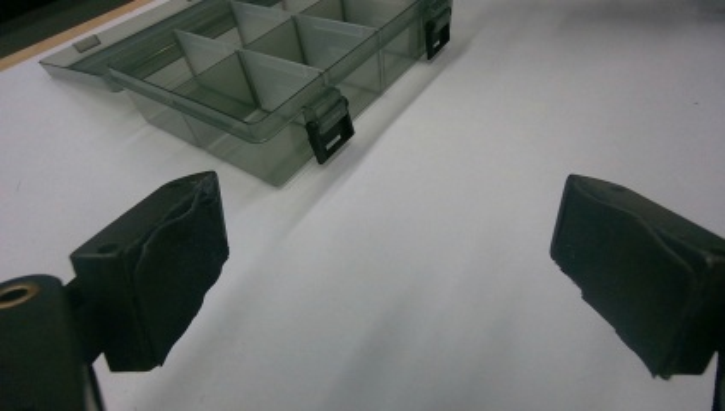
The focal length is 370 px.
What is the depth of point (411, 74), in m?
0.250
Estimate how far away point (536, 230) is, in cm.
15.8
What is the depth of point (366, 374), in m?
0.127
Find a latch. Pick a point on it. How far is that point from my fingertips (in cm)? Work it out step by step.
Where the fingertips would meet: pixel (379, 189), depth ≈ 10.8 cm
Latch: pixel (329, 122), depth ≈ 18.4 cm
Ahead = object depth - fingertip depth = 18.4 - 10.8 = 7.6 cm
Right of the fingertips ≈ -2.1 cm
Down from the fingertips ≈ -3.7 cm
Distance = sqrt(ahead^2 + right^2 + down^2) = sqrt(7.6^2 + (-2.1)^2 + (-3.7)^2) = 8.7 cm
